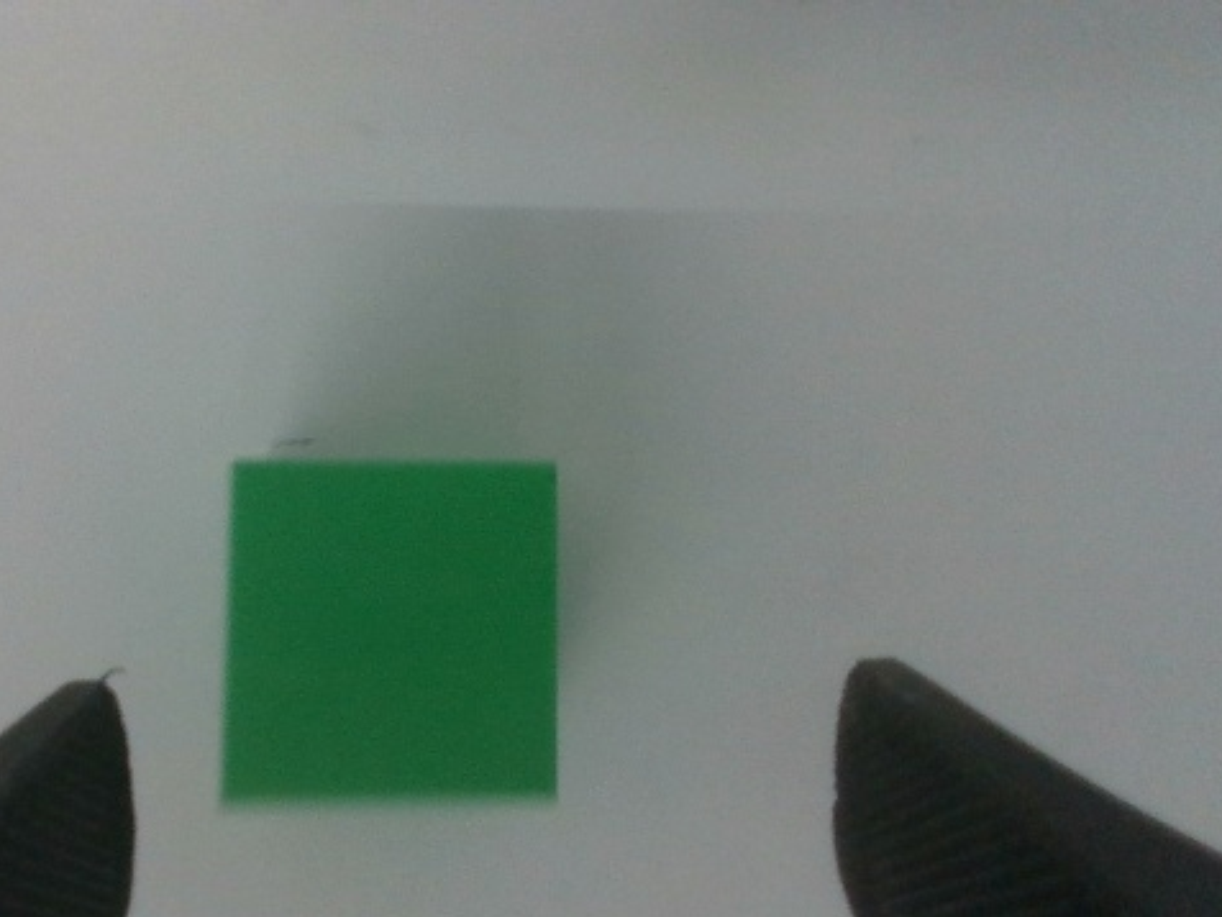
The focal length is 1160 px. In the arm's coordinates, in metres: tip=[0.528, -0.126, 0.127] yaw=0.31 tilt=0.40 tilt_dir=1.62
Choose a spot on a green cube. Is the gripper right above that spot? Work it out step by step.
Green cube: at (390, 631)
Spot straight below the gripper: (434, 680)
Offset right in the image ≈ -0.006 m
Offset up in the image ≈ 0.007 m
Image right, in the arm's axes = (cos(yaw), sin(yaw)) = (cos(0.31), sin(0.31)) = (0.952, 0.305)
Image up, in the arm's axes = (-sin(yaw), cos(yaw)) = (-0.305, 0.952)
Move = offset right × image right + offset up × image up = -0.006 × (0.952, 0.305) + 0.007 × (-0.305, 0.952) = (-0.008, 0.005) m
Goal = tip + move = (0.528, -0.126) + (-0.008, 0.005) = (0.520, -0.121) m
Distance to move = √((-0.008)² + 0.005²) = 0.009 m
Lined up (within 0.02 m)? 0.009 < 0.02, so yes
